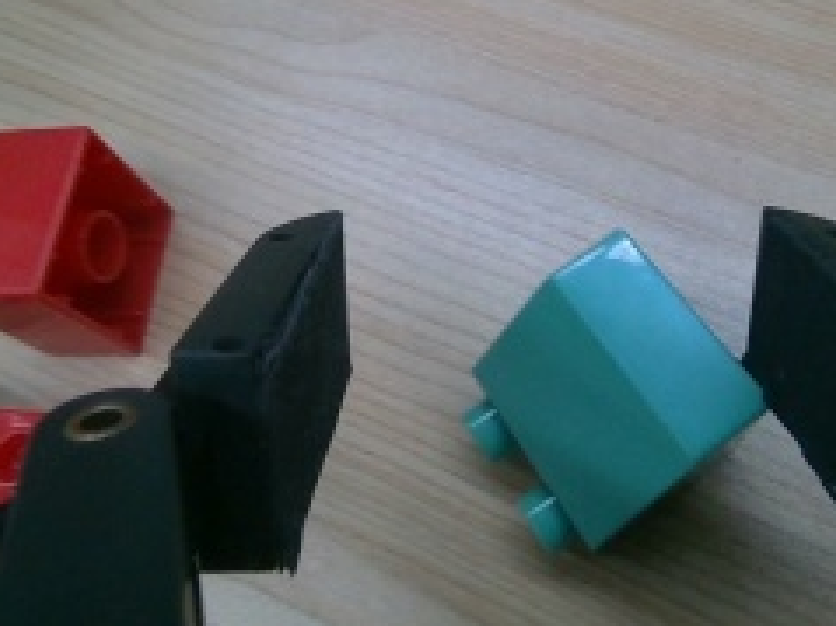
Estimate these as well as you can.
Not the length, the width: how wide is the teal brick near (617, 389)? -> 3.3 cm
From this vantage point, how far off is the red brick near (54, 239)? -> 12.1 cm
